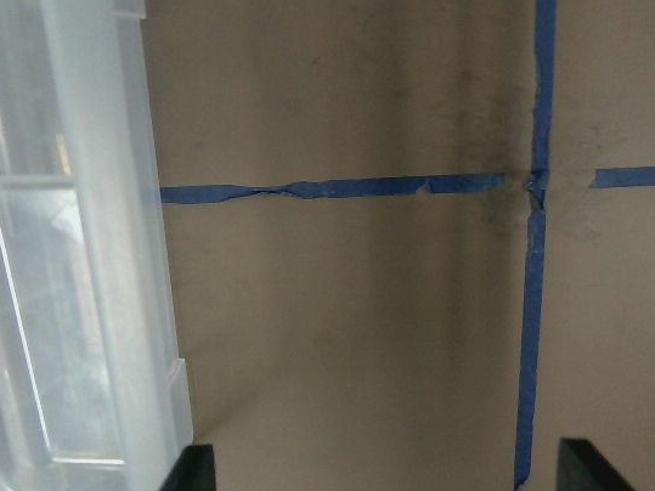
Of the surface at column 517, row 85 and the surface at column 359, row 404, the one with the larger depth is the surface at column 359, row 404.
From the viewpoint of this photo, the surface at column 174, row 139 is 309 mm away.
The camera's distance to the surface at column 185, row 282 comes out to 335 mm.
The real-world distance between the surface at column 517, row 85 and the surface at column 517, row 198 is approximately 59 mm.
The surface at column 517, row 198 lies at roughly 304 mm from the camera.
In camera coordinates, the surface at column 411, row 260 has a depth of 319 mm.
